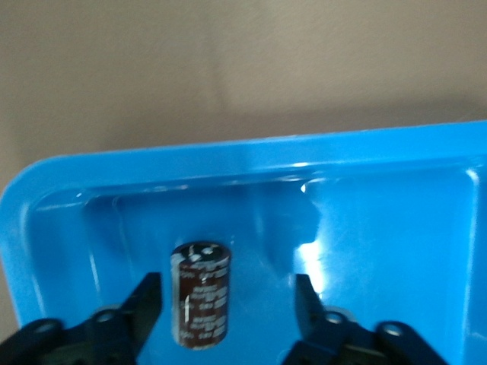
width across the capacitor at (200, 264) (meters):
0.03
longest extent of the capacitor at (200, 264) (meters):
0.05
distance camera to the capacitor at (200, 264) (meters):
0.14
